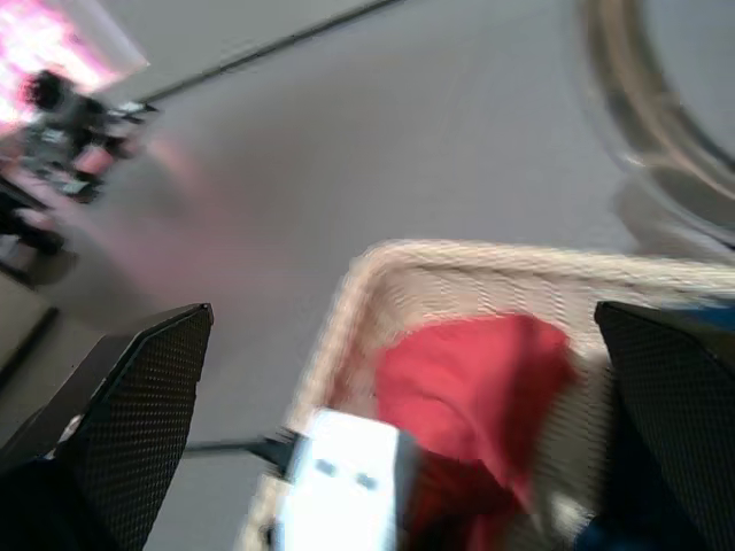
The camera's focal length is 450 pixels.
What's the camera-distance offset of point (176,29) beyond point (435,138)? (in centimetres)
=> It's 96.8 cm farther away.
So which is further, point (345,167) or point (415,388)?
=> point (345,167)
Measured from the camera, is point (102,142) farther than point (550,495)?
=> yes
